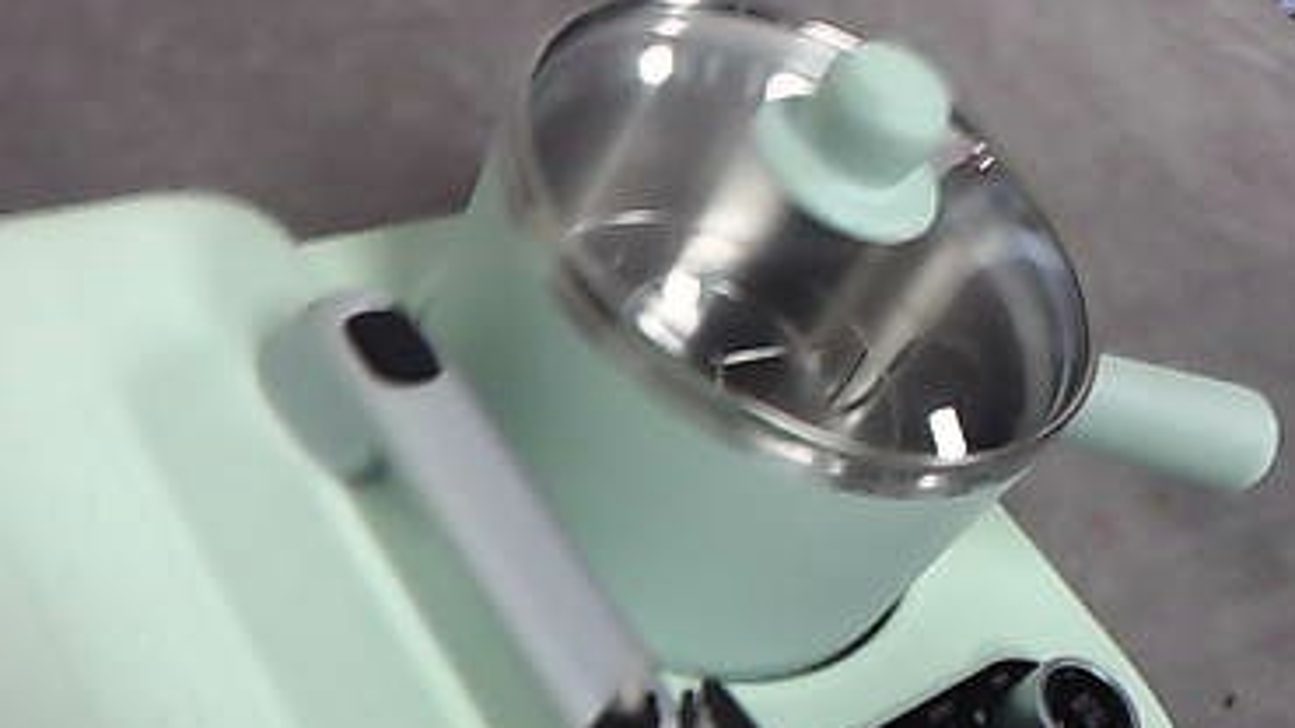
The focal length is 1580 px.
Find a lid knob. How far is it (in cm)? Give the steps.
Pixel: (848, 145)
Opposite edges: (796, 200), (948, 99)
Size in pixels = sqrt((948 - 796)^2 + (200 - 99)^2) = 182 px
Real size: about 4.2 cm
Distance = focal length * real size / size in pixels = 1580 * 4.2 / 182 = 36.5 cm
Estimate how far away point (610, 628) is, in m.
0.300
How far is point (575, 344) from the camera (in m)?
0.342
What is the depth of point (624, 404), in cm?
34.0
